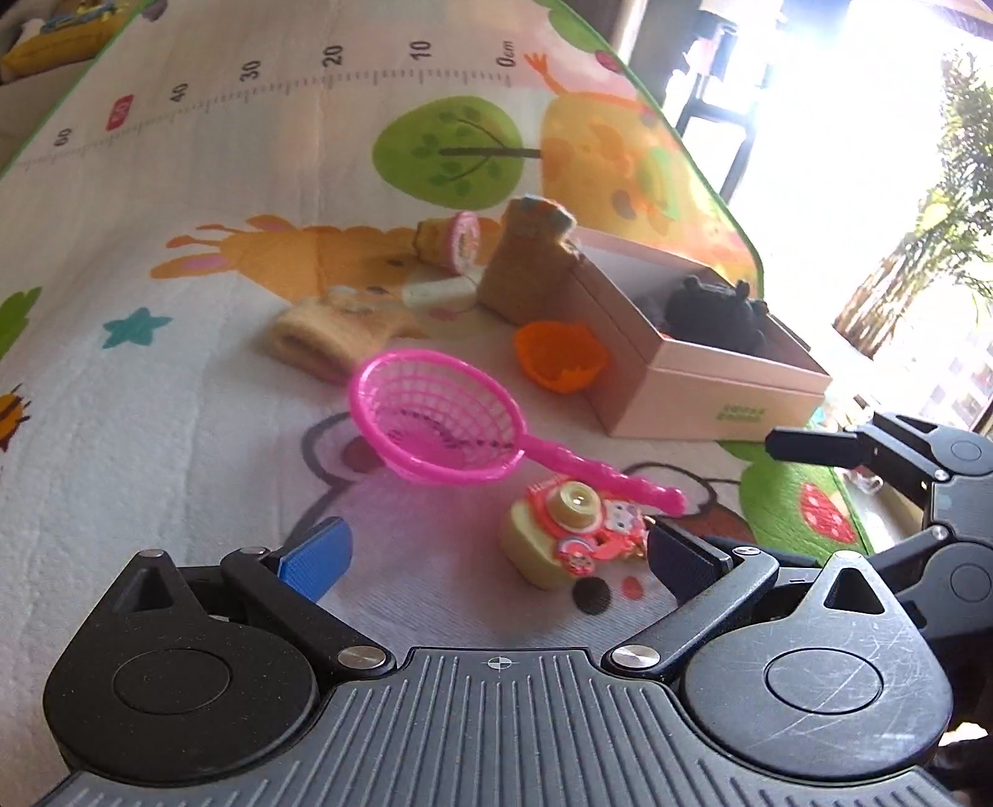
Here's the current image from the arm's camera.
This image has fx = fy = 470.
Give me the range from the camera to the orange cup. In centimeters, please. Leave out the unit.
28.5
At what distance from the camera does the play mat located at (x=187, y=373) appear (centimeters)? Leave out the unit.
19.6
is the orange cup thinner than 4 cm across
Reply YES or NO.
NO
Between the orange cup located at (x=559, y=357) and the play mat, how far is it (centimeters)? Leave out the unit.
21.5
